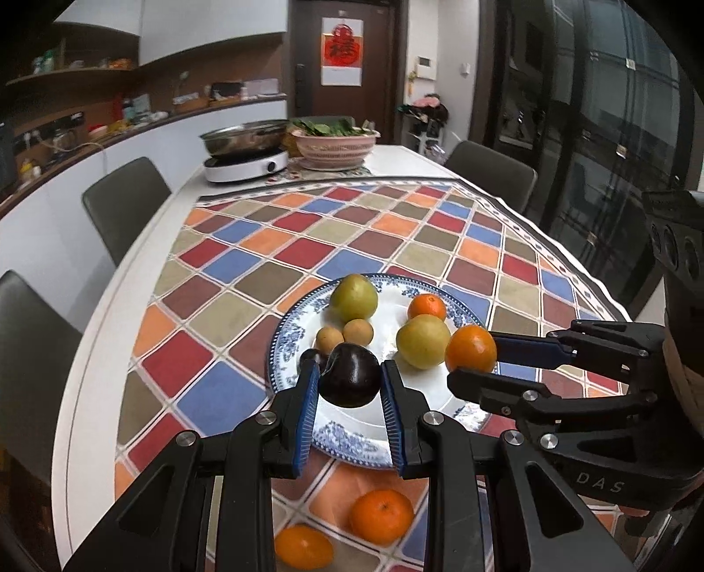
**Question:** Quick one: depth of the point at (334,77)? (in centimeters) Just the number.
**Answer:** 168.4

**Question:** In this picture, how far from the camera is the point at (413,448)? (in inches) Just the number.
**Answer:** 2.7

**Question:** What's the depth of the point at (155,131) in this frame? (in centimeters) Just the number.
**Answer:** 114.6

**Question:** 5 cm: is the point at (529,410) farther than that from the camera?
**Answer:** Yes.

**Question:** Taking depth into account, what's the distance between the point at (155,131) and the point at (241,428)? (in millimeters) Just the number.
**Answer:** 1959

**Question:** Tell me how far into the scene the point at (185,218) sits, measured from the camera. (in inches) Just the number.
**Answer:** 19.3

